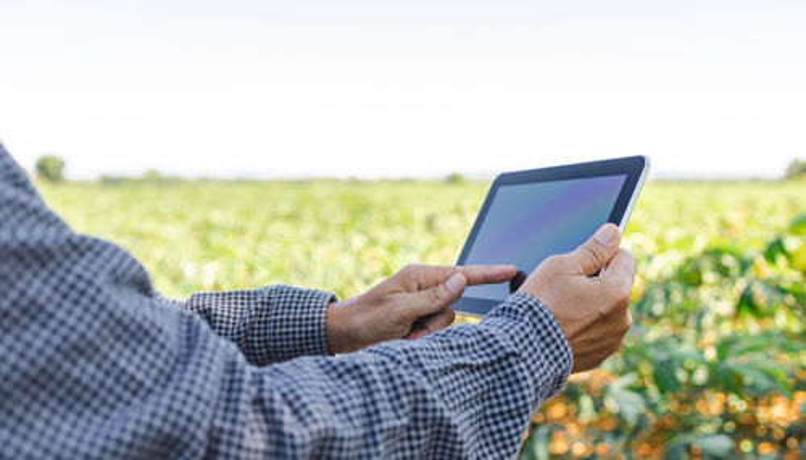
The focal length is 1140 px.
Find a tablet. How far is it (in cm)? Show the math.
Position in the image: (545, 218)
Edge pixels: (453, 305), (645, 157)
Size in pixels = √((645 − 453)² + (305 − 157)²) = 242 px
Real size ≈ 23.5 cm
Distance from the camera = focal length × real size / size in pixels = 1140 × 23.5 / 242 = 110.7 cm
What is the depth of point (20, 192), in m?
0.748
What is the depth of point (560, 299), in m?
0.897
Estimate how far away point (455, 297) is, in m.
1.103
